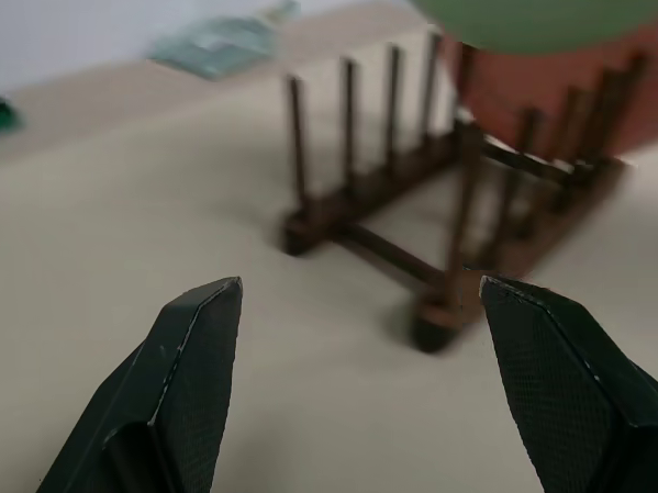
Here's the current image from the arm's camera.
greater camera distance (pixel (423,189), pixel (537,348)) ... pixel (423,189)
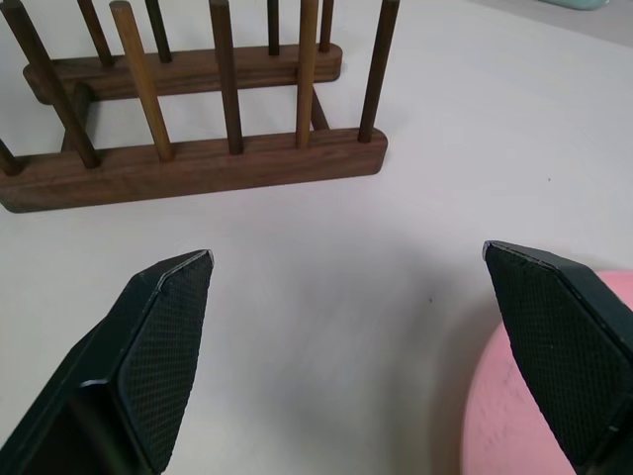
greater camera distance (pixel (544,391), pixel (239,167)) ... pixel (239,167)
